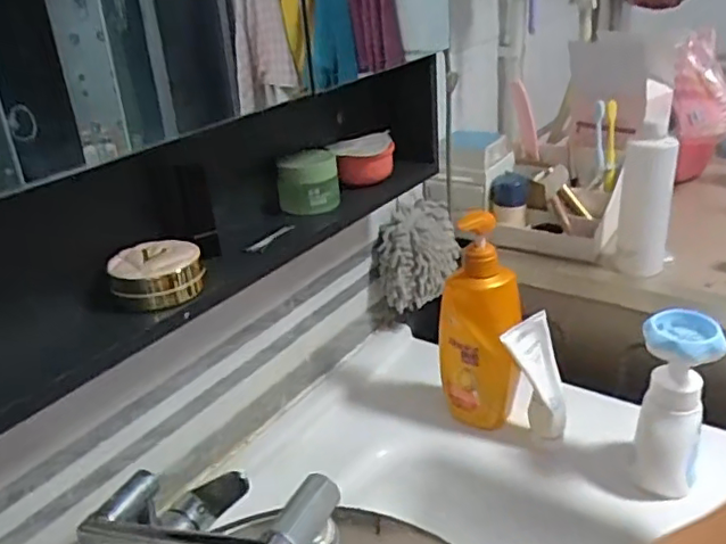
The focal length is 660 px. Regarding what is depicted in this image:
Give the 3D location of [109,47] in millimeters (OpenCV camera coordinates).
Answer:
(-926, -822, 2426)

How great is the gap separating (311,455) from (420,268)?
0.283 m

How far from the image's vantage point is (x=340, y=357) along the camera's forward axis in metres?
0.890

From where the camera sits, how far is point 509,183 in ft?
3.045

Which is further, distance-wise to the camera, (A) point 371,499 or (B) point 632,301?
(B) point 632,301

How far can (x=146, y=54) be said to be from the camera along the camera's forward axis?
98.27 inches

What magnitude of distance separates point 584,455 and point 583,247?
309mm

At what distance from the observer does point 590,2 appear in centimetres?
99.8

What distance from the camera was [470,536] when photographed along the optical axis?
0.711m

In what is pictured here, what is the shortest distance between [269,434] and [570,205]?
0.515m

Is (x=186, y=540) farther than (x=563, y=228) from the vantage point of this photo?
No

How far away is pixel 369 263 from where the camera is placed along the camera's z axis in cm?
89.6

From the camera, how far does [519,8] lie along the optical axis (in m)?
1.076

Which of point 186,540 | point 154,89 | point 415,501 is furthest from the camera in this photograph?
point 154,89

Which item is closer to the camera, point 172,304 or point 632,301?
point 172,304

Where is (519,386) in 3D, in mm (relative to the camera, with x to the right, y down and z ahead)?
(182, 133, 770)

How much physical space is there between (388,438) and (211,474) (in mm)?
215

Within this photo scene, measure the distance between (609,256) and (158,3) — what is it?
1835 mm

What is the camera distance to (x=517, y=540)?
702 mm

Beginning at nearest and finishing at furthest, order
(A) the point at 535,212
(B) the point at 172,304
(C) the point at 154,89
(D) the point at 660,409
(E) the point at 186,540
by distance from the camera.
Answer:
(E) the point at 186,540, (B) the point at 172,304, (D) the point at 660,409, (A) the point at 535,212, (C) the point at 154,89

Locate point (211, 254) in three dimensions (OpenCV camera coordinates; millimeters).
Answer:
(-128, -15, 558)

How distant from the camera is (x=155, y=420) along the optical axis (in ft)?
2.091

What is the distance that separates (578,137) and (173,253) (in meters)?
0.660
